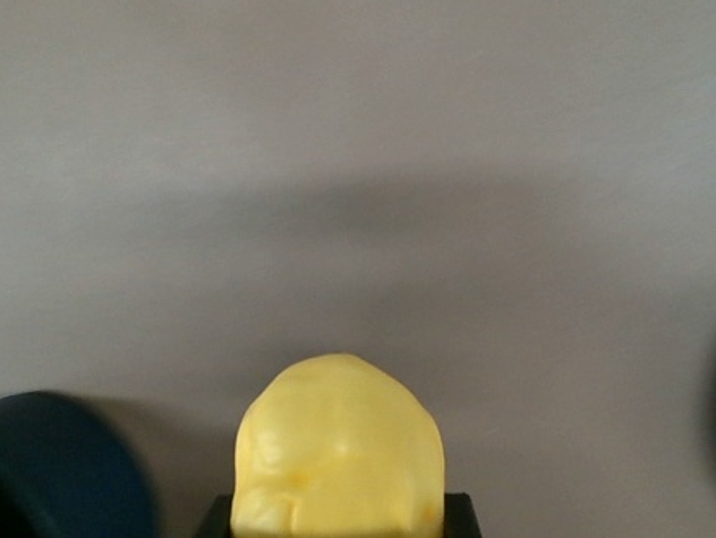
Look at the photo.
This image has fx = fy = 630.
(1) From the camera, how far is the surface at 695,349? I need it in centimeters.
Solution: approximately 29.0 centimeters
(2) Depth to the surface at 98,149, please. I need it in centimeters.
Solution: approximately 37.5 centimeters
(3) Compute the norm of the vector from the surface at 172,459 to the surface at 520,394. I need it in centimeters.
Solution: approximately 21.9 centimeters
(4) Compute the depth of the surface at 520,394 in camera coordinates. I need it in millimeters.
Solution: approximately 319 millimeters
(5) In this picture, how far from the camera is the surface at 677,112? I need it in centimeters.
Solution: approximately 27.9 centimeters
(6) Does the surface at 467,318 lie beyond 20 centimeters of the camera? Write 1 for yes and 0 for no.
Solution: 1
